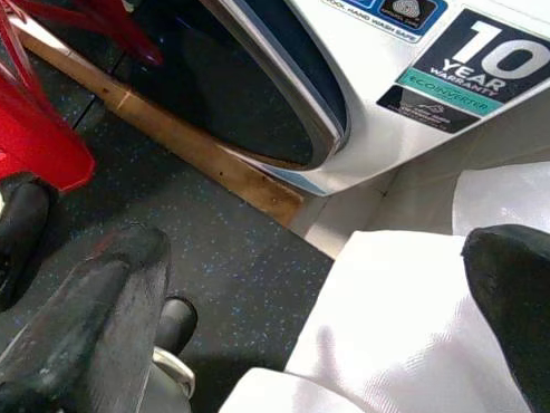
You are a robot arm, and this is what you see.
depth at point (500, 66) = 18.7cm.
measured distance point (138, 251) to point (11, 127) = 45.7cm.
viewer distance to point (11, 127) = 45.0cm.
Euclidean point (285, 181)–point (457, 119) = 48.8cm.
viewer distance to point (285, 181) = 72.0cm.
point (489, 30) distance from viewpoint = 17.0cm.
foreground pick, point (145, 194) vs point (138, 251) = Point (138, 251).
